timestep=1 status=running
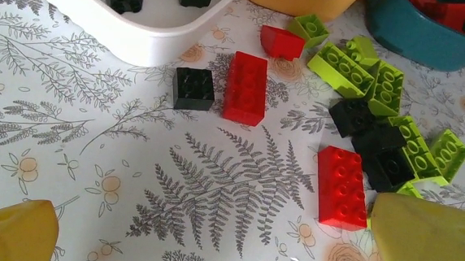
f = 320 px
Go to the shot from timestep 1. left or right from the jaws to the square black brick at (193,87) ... Left
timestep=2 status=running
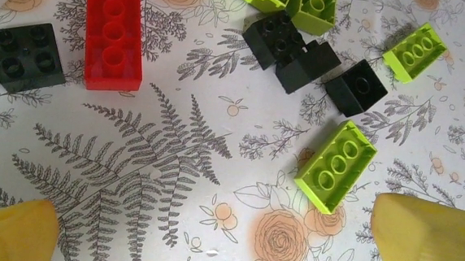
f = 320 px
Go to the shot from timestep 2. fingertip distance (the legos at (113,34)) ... 13.3 cm
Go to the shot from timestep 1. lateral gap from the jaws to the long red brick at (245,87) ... Right 3.0 cm
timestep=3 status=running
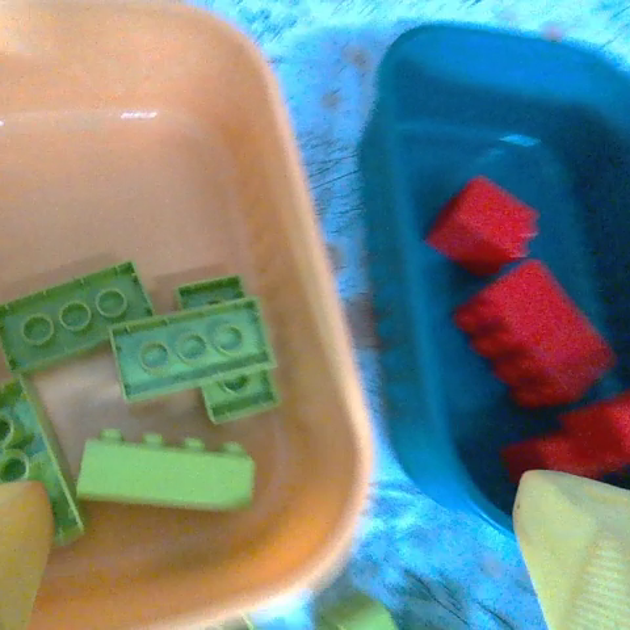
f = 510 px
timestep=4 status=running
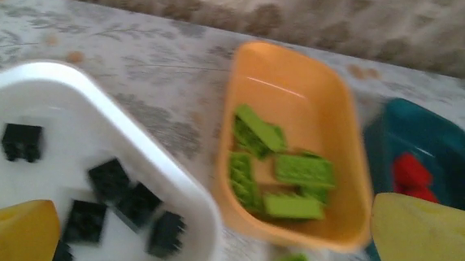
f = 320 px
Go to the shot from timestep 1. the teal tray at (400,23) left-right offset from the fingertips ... Right 22.1 cm
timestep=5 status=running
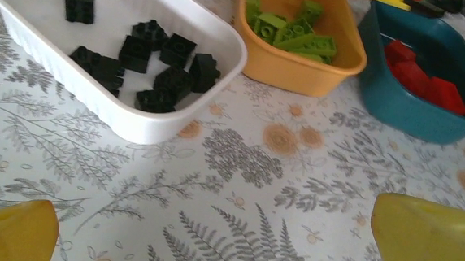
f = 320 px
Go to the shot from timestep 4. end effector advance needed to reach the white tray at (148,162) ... 17.1 cm
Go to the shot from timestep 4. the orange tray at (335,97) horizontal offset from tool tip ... Right 16.9 cm
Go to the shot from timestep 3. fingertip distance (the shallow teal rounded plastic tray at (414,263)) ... 13.7 cm
